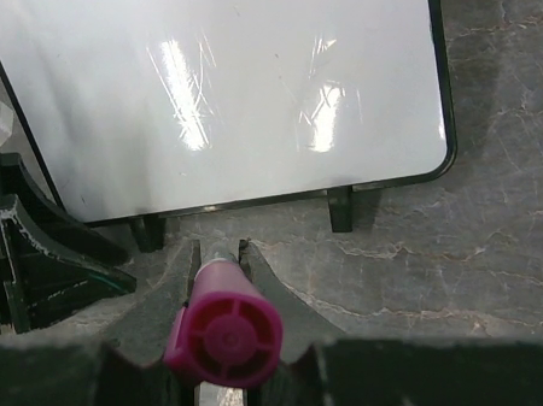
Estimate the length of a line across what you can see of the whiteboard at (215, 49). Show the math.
Actual size ≈ 29.0 cm
Opposite edges: (3, 77), (433, 22)
Size in pixels = √((433 − 3)² + (77 − 22)²) = 434 px
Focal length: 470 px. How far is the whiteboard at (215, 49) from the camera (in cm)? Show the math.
Depth = focal length × actual size / size in pixels = 470 × 29.0 / 434 = 31.4 cm
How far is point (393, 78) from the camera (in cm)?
27.3
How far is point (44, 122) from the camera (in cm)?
34.8
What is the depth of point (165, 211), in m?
0.35
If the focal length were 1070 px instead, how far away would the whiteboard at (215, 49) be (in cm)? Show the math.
Depth = focal length × actual size / size in pixels = 1070 × 29.0 / 434 = 71.5 cm
